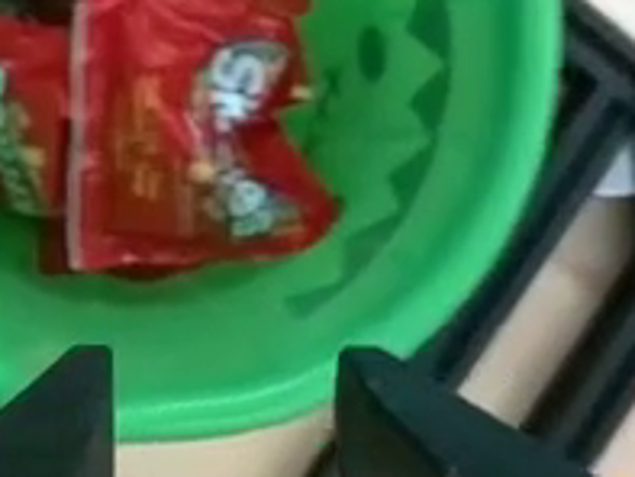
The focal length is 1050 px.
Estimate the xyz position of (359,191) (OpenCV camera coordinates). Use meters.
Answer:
(0.010, -0.012, 0.276)

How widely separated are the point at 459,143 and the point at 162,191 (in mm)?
74

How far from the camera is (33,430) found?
0.08m

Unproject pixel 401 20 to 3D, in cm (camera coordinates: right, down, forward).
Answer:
(2.0, -5.5, 27.3)

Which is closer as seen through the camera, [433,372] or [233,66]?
[233,66]

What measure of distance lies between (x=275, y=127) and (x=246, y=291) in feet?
0.14

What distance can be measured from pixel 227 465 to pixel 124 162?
0.13m

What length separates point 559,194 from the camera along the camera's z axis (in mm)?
367

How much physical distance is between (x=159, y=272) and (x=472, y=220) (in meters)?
0.11

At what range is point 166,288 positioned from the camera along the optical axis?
0.29 meters

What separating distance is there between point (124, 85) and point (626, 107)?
0.19 meters

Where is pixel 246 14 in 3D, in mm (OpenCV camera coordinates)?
(-19, -56, 265)

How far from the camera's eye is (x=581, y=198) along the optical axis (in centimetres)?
36.6

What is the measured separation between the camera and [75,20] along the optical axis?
259 mm

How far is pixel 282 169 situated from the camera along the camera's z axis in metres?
0.28

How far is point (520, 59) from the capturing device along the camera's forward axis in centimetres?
23.5

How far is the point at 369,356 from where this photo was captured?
106 mm

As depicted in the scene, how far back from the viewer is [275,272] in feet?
0.90

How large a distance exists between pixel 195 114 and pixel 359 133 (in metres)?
0.05
